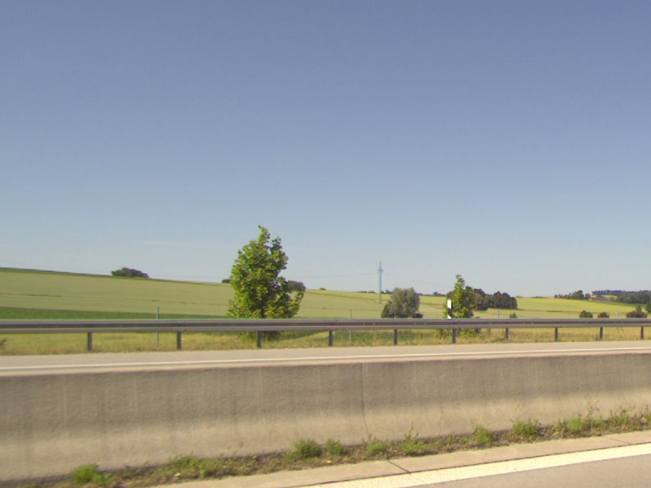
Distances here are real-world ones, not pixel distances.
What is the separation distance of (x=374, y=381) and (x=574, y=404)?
94.6 inches

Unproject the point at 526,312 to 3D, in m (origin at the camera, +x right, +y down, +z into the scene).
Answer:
(6.60, 2.15, 22.16)

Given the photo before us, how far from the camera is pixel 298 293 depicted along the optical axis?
2482 cm

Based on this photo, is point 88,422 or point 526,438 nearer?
point 88,422

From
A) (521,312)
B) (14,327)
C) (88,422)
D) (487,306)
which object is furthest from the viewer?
(487,306)

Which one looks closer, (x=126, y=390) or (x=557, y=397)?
(x=126, y=390)

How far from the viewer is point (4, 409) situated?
5.64 meters

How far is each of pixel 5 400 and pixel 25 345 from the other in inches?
523

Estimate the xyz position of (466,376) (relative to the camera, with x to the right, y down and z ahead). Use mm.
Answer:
(1441, 1302, 6962)

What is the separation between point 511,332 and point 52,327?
44.5 ft

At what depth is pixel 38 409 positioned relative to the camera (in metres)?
5.67

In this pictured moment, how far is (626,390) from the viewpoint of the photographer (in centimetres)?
767

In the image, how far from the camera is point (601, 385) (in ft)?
24.8

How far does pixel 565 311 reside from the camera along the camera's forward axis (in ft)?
73.9

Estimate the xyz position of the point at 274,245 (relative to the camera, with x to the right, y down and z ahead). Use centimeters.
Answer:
(-161, 5, 2461)

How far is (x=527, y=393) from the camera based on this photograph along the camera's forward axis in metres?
7.21

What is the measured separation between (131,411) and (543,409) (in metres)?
4.06

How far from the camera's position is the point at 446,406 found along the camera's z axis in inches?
268

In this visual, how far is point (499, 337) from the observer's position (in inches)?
841

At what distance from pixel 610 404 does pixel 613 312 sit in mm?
20670

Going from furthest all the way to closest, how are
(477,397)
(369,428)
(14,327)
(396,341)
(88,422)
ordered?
(396,341) → (14,327) → (477,397) → (369,428) → (88,422)

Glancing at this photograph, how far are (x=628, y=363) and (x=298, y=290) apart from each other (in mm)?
17675
